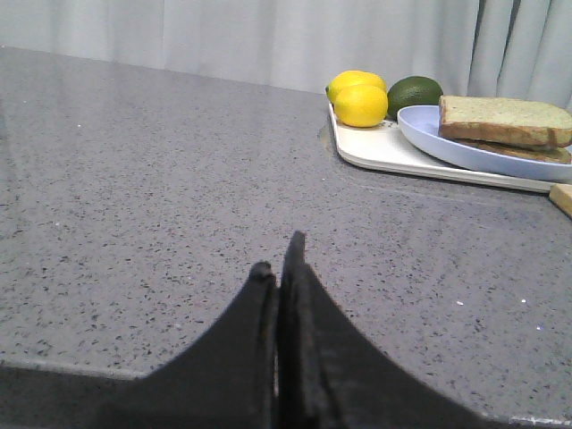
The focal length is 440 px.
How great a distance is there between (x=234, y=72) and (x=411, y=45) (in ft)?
0.991

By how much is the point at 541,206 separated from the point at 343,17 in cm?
44.8

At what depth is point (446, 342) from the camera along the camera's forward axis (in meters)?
0.231

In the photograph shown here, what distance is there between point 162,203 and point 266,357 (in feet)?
0.855

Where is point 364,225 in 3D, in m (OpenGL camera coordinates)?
(0.059, -0.024, -0.336)

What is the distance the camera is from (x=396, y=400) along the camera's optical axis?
6.2cm

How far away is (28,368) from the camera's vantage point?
182 millimetres

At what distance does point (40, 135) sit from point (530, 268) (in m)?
0.429

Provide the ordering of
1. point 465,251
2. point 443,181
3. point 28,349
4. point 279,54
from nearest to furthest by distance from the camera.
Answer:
point 28,349
point 465,251
point 443,181
point 279,54

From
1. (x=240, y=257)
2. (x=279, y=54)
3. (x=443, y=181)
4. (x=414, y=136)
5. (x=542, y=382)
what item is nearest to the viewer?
(x=542, y=382)

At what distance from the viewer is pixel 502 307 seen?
0.872ft

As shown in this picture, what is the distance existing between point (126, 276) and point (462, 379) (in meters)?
0.180

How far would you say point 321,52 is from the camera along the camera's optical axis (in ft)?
2.447

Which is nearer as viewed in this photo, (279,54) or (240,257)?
(240,257)

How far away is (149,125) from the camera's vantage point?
483mm

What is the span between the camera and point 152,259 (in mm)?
261

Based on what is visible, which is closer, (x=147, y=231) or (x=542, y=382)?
(x=542, y=382)

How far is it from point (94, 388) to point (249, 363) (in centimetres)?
14.4

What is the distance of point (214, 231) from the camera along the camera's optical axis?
11.77 inches

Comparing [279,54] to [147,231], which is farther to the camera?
[279,54]

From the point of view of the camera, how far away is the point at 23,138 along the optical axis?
1.316 ft

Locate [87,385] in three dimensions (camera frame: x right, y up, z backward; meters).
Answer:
(-0.082, -0.079, -0.182)

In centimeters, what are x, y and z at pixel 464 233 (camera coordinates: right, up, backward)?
(14.0, -3.1, -34.8)
